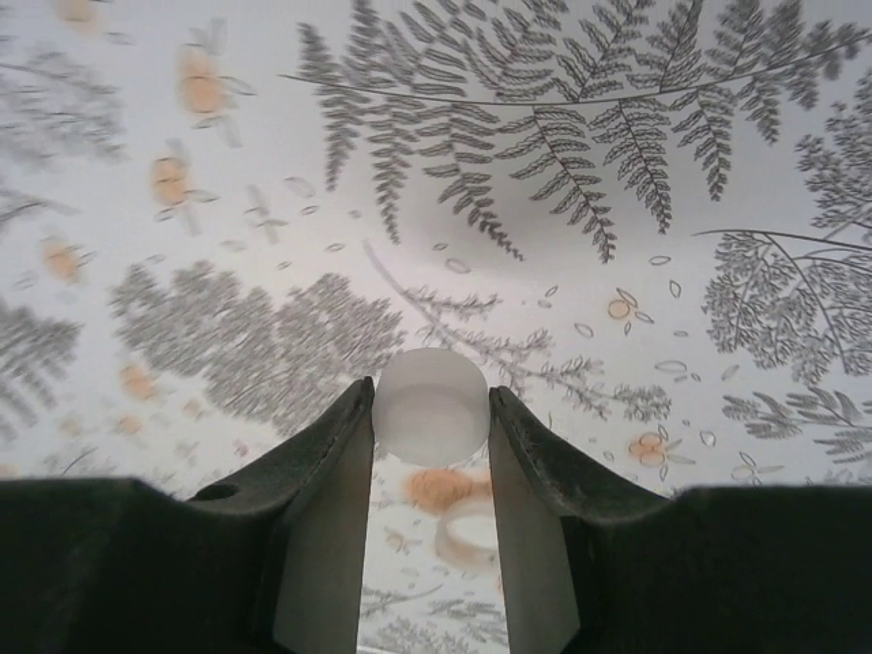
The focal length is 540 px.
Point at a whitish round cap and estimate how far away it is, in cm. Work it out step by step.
Position in the image: (431, 395)
Edge pixels: (431, 348), (431, 468)
Span in the image = 468 - 348 = 120 px
True span ≈ 3.3 cm
Depth = focal length * true span / span in the image = 540 * 3.3 / 120 = 14.8 cm
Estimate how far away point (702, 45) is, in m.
0.147
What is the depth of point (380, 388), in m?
0.142
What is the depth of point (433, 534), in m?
0.258
